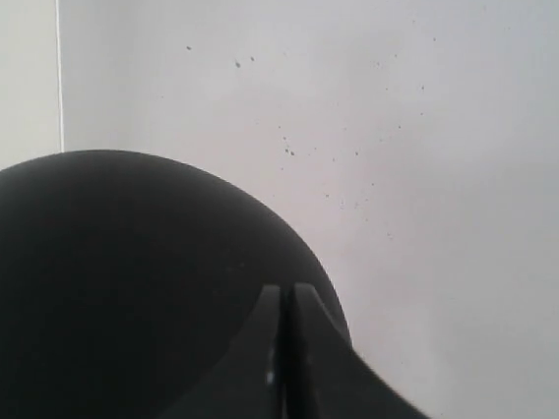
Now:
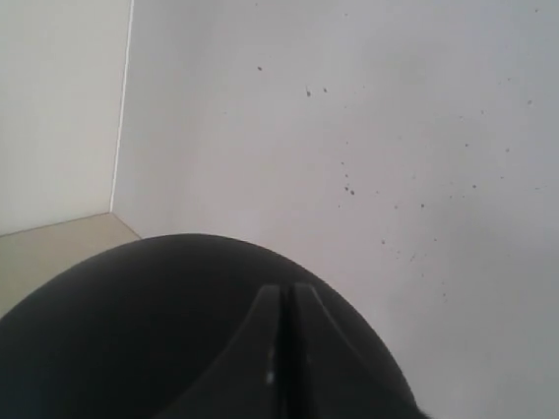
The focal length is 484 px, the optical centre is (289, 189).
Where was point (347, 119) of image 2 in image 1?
[277, 83]
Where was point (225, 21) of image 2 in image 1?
[148, 6]
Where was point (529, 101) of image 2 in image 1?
[433, 36]
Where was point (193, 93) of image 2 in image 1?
[128, 84]
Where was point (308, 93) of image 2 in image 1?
[237, 65]
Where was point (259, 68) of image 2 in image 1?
[188, 47]
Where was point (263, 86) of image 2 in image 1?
[194, 64]
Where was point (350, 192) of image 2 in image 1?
[290, 153]
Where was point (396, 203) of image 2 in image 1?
[332, 155]
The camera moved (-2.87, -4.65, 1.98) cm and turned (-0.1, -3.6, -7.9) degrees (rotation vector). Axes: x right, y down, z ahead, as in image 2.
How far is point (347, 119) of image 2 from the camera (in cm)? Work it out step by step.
Same point in image 1: (277, 83)
Lens distortion: small
Without the rotation = (277, 83) rotated by (0.1, 3.6, 7.9) degrees = (322, 83)
Shift in y = 83 − 119 = -36 px
Pixels from centre = 83 − 189 = -106 px
Depth = (focal length × move down − pixels from centre × move ahead) ÷ shift = (484 × (-4.65) − (-106) × 1.98) ÷ (-36) = (-2250.6 − (-209.88)) ÷ (-36) = -2040.72 ÷ (-36) = 56.7 cm
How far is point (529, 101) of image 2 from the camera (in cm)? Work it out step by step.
Same point in image 1: (433, 36)
Lens distortion: small
Without the rotation = (433, 36) rotated by (0.1, 3.6, 7.9) degrees = (487, 55)
Shift in y = 55 − 101 = -46 px
Pixels from centre = 55 − 189 = -134 px
Depth = (focal length × move down − pixels from centre × move ahead) ÷ shift = (484 × (-4.65) − (-134) × 1.98) ÷ (-46) = (-2250.6 − (-265.32)) ÷ (-46) = -1985.28 ÷ (-46) = 43.2 cm
